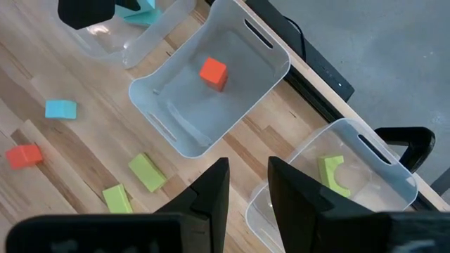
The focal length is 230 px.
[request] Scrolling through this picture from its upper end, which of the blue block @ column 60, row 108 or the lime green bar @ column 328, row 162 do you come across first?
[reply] the blue block
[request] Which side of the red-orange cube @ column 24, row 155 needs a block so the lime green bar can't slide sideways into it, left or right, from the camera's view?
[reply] right
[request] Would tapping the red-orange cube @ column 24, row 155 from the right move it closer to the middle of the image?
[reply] no
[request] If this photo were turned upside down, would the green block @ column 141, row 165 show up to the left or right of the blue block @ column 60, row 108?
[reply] left
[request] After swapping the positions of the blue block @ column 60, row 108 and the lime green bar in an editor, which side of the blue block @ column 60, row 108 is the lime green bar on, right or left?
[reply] left
